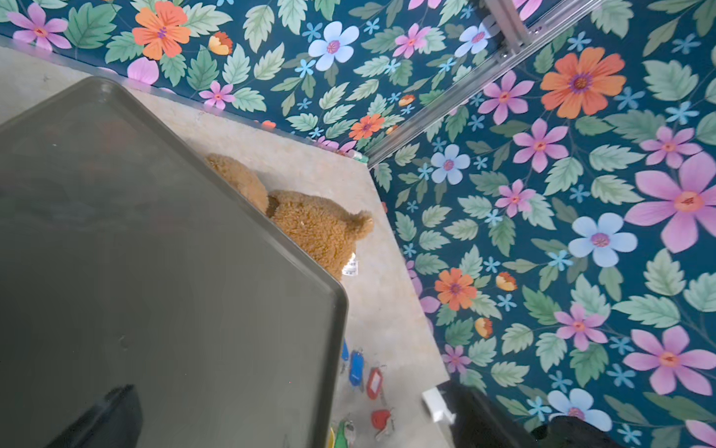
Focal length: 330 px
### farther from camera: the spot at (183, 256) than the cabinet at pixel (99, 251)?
yes

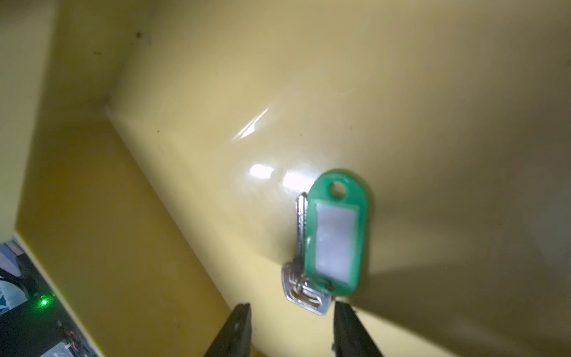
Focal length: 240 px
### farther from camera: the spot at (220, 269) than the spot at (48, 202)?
yes

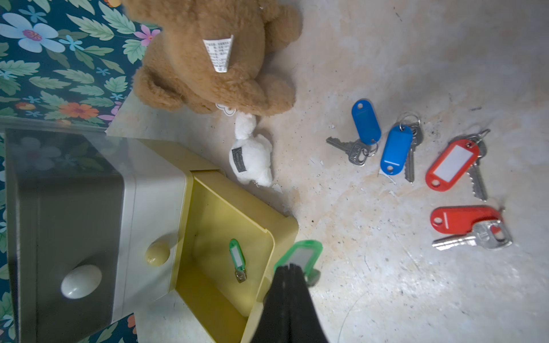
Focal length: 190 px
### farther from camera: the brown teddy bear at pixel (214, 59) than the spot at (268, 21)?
no

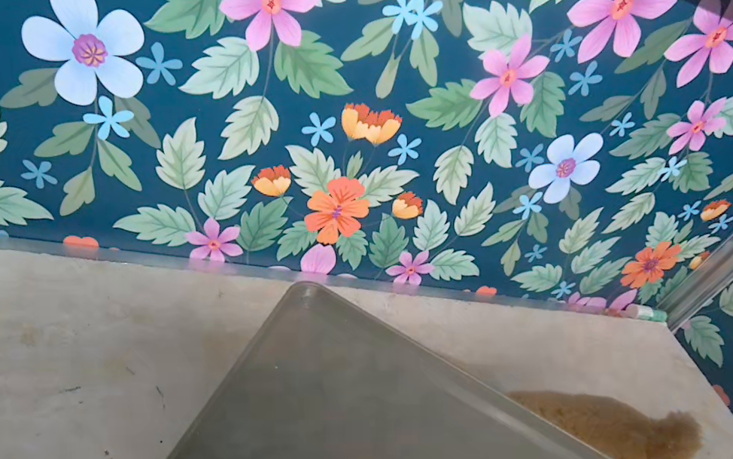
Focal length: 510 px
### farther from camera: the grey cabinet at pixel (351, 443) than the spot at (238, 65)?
no

